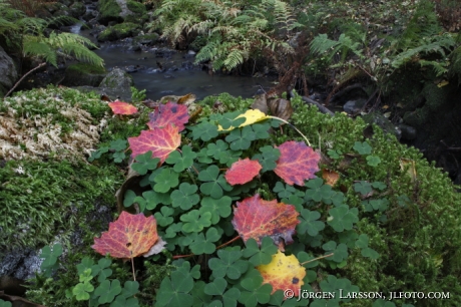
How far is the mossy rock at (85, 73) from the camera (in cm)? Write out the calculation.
Edges: (64, 74), (105, 74)
Actual span ≈ 18.5 cm
Span in the image = 105 - 64 = 41 px
Focal length ≈ 390 px
Depth = focal length × actual span / span in the image = 390 × 18.5 / 41 = 176.0 cm
